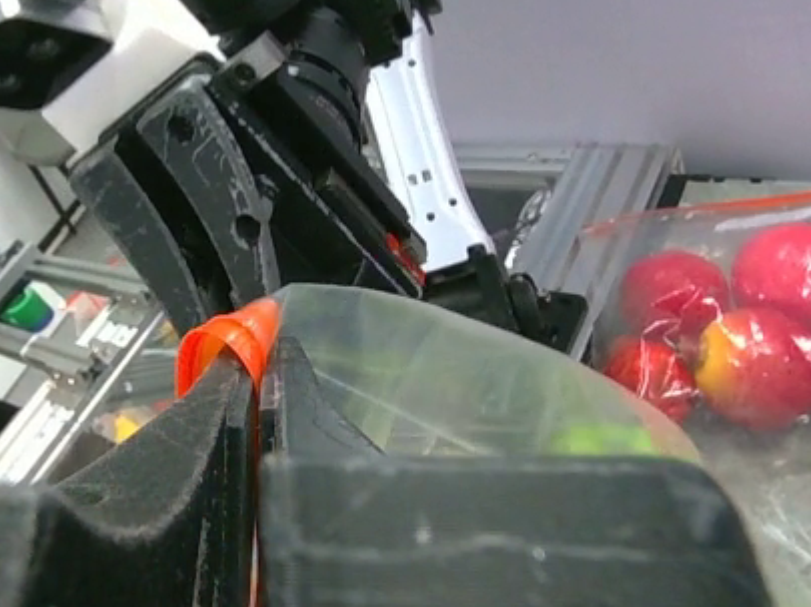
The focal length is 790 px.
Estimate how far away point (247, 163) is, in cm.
21.4
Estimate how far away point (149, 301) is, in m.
0.940
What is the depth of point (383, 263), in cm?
24.0
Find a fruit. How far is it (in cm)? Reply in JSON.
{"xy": [759, 379], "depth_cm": 48.2}
